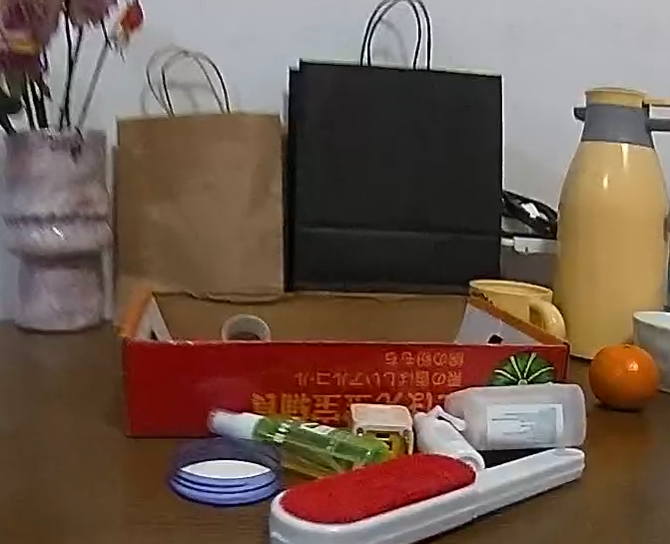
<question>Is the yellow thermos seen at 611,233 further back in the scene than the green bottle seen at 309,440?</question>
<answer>Yes</answer>
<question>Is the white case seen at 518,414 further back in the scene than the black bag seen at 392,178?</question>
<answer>No</answer>
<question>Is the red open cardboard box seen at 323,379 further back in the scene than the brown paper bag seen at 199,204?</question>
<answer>No</answer>
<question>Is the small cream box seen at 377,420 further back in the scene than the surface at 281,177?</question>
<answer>No</answer>
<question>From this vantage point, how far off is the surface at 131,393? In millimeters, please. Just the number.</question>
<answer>495</answer>
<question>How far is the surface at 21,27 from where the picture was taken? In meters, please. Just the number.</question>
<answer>0.701</answer>
